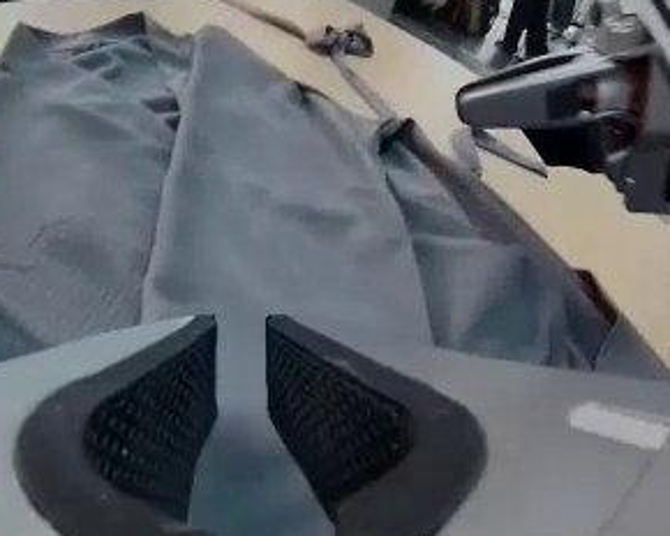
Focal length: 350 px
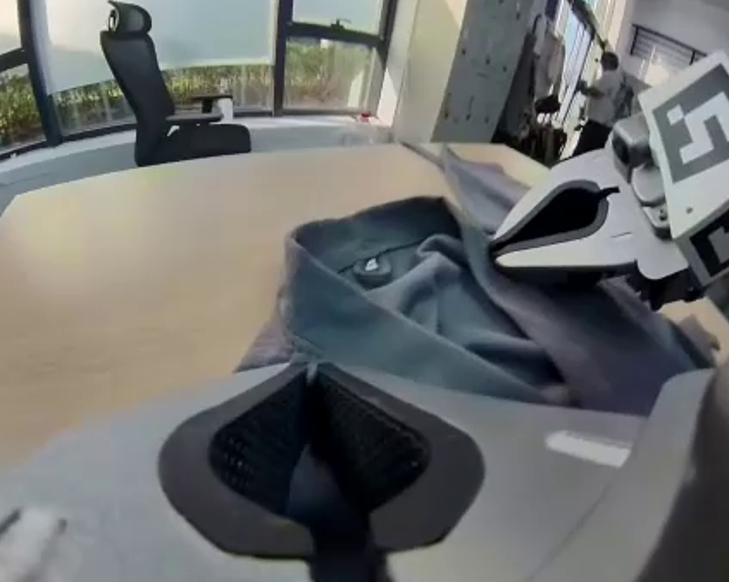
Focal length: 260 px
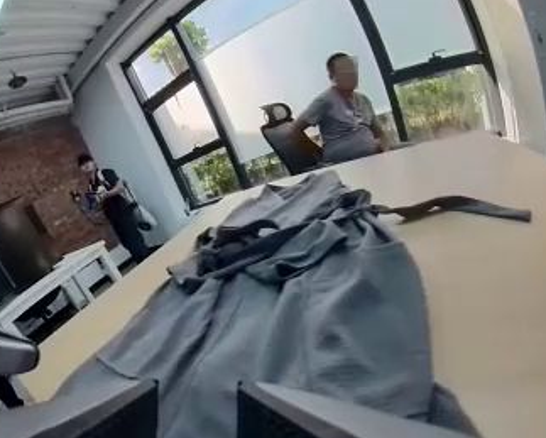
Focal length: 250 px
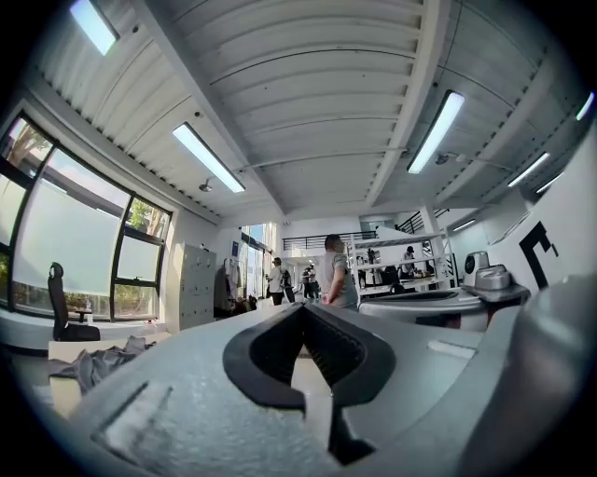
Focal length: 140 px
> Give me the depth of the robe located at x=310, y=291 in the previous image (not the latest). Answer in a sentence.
Seen from the camera, the robe located at x=310, y=291 in the previous image (not the latest) lies at a depth of 272 mm.
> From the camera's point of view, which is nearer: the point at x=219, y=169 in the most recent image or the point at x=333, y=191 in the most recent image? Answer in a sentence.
Weighing the point at x=219, y=169 in the most recent image against the point at x=333, y=191 in the most recent image for camera distance, the nearer is the point at x=219, y=169 in the most recent image.
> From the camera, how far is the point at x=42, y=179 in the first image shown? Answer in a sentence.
Relative to the camera, the point at x=42, y=179 in the first image shown sits at a depth of 163 mm.
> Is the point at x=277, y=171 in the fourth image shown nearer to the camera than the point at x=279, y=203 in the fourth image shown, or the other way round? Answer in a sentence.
When the point at x=279, y=203 in the fourth image shown and the point at x=277, y=171 in the fourth image shown are compared by distance to the camera, the closer is the point at x=277, y=171 in the fourth image shown.
